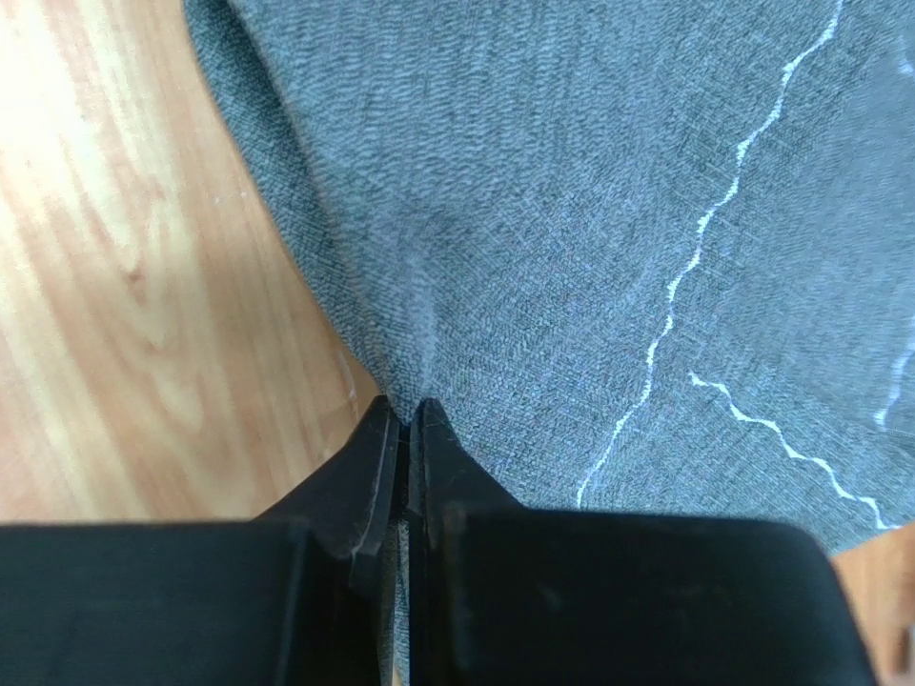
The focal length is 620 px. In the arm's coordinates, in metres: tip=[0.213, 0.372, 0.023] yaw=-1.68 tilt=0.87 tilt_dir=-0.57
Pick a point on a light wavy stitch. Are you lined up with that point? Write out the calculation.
Light wavy stitch: at (831, 27)
Where the gripper would land if lowered vertically: (390, 407)
Error right in the image ~ 0.156 m
Error up in the image ~ 0.112 m
Image right, in the arm's axes = (cos(yaw), sin(yaw)) = (cos(-1.68), sin(-1.68)) = (-0.109, -0.994)
Image up, in the arm's axes = (-sin(yaw), cos(yaw)) = (0.994, -0.109)
Move = error right * image right + error up * image up = 0.156 * (-0.109, -0.994) + 0.112 * (0.994, -0.109) = (0.094, -0.167) m
Goal = tip + move = (0.213, 0.372) + (0.094, -0.167) = (0.307, 0.205) m
Length of the move = sqrt(0.094**2 + (-0.167)**2) = 0.192 m
Lined up (within 0.02 m)? 0.192 >= 0.02, so no
